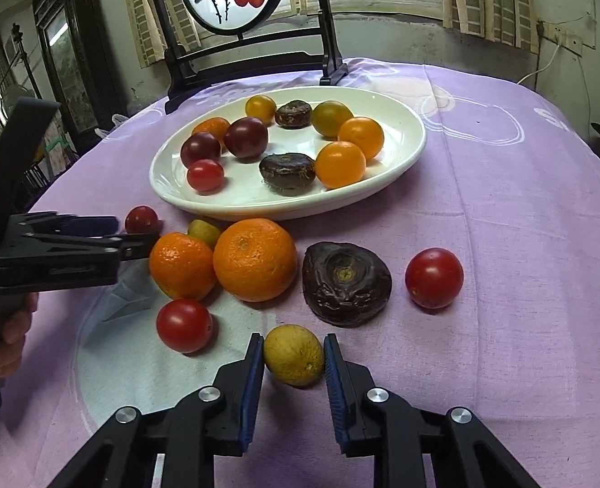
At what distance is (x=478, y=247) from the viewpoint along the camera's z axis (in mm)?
158

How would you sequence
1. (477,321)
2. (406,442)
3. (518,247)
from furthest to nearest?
(518,247)
(477,321)
(406,442)

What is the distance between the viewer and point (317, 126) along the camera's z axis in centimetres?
25.9

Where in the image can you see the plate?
(406, 144)

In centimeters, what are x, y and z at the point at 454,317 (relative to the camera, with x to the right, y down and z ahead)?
(8.4, 3.8, 13.0)

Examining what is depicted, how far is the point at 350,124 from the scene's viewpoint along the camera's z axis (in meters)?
0.215

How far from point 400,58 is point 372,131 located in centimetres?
95.7

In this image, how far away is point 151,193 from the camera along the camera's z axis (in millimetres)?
268

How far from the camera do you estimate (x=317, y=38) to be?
0.896m

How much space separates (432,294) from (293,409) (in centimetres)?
8.6

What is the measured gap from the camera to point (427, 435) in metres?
0.057

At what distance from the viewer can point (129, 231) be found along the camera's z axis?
0.669 ft

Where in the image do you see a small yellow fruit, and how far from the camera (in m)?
(293, 355), 0.105 m

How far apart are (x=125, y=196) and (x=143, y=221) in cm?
11.7

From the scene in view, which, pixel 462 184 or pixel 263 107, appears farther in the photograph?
pixel 263 107

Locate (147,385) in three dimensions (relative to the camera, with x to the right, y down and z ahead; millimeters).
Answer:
(-87, 78, 127)

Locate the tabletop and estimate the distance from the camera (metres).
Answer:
(520, 235), 0.156 metres

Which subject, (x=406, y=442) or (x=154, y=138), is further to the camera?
(x=154, y=138)

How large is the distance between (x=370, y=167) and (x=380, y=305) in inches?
5.24

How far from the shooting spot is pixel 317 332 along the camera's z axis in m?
0.138
